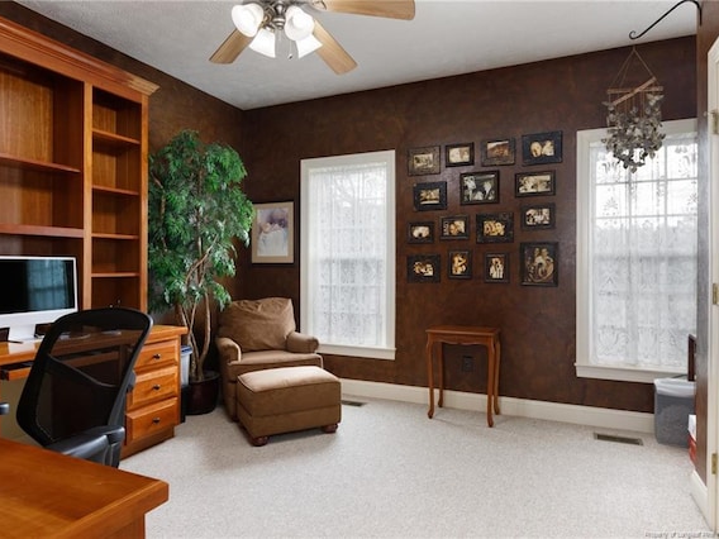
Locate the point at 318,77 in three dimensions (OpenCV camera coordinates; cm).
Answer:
(-36, -168, 415)

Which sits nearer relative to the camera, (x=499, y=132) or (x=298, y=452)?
(x=298, y=452)

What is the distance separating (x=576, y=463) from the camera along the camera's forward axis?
2.84m

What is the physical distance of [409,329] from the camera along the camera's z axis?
4276 millimetres

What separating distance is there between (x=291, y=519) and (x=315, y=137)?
11.4 feet

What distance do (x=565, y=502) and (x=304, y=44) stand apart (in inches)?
104

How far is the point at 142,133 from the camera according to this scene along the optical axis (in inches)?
136

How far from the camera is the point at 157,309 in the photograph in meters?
3.79

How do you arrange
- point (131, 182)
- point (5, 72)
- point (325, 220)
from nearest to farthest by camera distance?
1. point (5, 72)
2. point (131, 182)
3. point (325, 220)

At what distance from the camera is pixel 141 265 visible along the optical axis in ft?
11.4

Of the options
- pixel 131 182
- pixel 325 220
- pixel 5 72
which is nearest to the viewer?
pixel 5 72

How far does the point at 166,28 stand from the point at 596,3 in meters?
2.85

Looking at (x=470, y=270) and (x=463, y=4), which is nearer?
(x=463, y=4)

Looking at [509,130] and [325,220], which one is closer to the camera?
[509,130]

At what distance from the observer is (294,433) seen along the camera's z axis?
337 cm

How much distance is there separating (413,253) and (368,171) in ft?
2.97

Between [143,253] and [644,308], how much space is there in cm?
370

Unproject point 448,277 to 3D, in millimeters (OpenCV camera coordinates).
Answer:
(785, 72, 4109)

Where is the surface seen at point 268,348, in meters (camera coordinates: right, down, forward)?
(-0.80, 0.70, 4.22)

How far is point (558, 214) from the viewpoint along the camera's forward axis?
3.67 m

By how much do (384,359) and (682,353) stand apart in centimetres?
236

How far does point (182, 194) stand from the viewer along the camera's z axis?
363cm

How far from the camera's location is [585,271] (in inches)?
141
